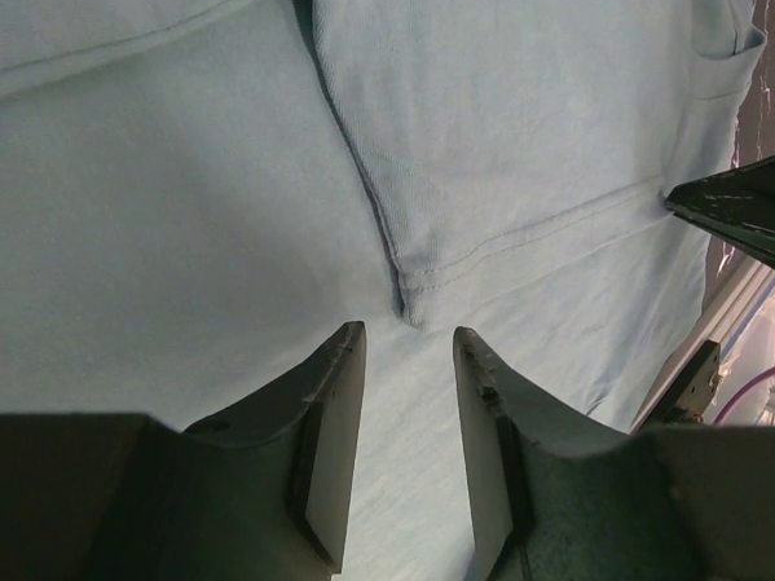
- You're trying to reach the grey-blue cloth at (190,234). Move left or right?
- left
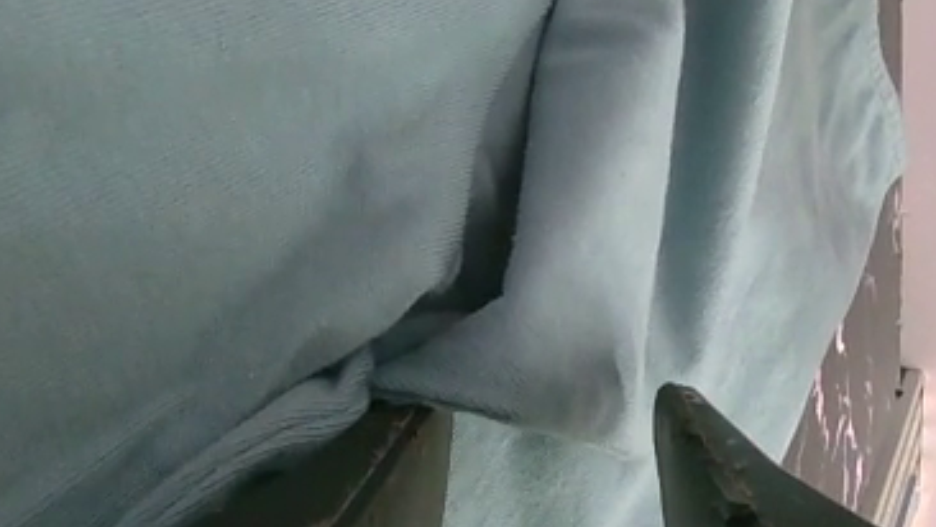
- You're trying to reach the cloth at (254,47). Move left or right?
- left
